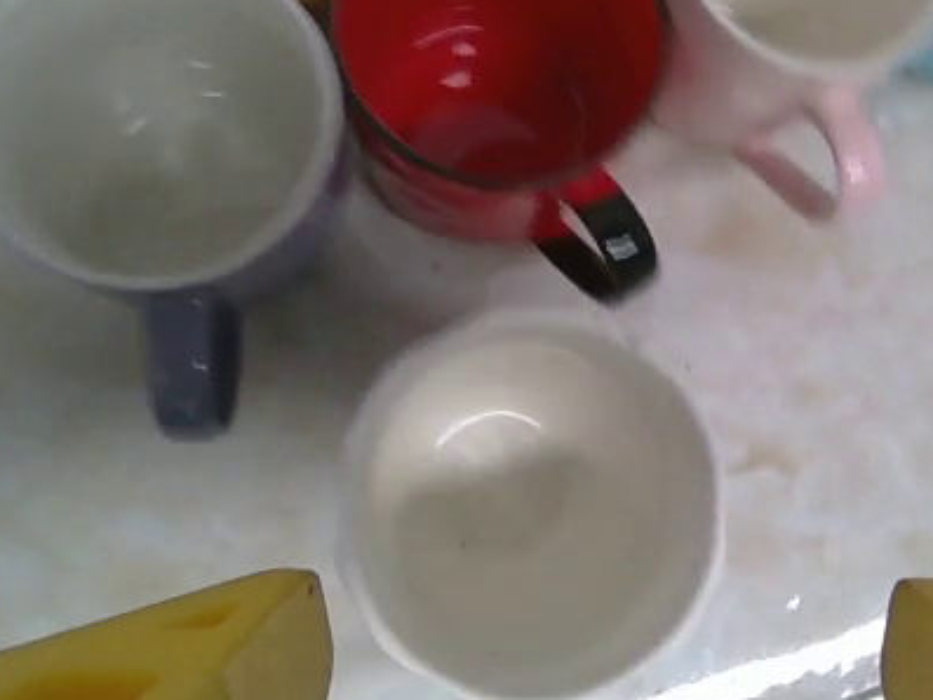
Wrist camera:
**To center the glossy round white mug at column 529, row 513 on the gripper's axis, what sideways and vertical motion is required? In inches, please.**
0.8 in to the left and 3.2 in down.

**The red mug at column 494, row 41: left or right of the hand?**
Left.

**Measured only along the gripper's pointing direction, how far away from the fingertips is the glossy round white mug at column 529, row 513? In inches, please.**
Approx. 4.4 in.

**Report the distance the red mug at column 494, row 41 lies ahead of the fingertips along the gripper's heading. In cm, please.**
Approx. 23.4 cm.

